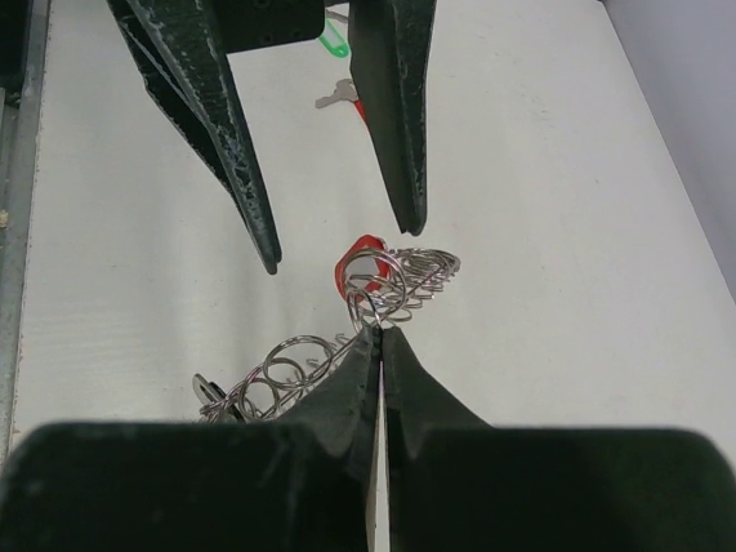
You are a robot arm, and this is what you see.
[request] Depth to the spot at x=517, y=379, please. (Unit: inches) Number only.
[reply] 15.6
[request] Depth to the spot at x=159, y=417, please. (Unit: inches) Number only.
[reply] 11.1
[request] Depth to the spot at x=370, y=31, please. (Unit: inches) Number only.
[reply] 5.2
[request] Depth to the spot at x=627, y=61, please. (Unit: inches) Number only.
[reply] 27.8
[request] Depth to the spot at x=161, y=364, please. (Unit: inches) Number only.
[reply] 11.6
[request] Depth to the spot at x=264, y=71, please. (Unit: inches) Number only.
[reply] 16.3
